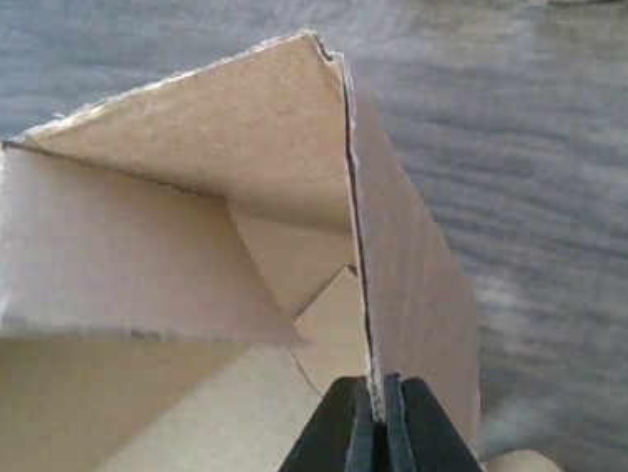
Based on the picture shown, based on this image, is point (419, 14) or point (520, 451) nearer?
point (520, 451)

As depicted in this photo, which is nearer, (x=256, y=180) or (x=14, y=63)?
(x=256, y=180)

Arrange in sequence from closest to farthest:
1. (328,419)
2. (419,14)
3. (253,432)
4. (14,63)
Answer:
1. (328,419)
2. (253,432)
3. (419,14)
4. (14,63)

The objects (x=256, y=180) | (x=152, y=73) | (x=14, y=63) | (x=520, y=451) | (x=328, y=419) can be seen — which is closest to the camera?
(x=328, y=419)

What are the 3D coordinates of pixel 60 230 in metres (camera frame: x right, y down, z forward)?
(-0.034, -0.001, 0.092)

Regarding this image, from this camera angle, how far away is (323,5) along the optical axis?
0.792ft

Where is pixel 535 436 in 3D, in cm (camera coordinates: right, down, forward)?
(5.3, 4.8, 15.4)

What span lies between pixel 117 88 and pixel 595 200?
19.7cm

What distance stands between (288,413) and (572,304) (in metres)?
0.077

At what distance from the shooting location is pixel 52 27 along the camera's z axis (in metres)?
0.315

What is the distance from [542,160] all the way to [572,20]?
50 mm

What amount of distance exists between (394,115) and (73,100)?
0.151 meters

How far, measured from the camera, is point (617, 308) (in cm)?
15.6

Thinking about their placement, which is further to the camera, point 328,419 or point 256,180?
point 256,180

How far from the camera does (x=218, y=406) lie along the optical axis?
6.91 inches

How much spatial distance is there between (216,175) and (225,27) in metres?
0.158

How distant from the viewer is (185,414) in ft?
0.583

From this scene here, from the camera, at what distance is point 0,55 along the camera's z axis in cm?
32.4

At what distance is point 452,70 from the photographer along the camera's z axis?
0.204 meters

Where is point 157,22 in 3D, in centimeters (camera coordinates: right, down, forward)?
(-6.8, -9.3, 28.1)

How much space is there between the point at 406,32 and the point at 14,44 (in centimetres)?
20.9

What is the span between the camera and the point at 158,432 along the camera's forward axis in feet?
0.585

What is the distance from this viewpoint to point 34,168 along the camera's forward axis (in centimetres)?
9.9
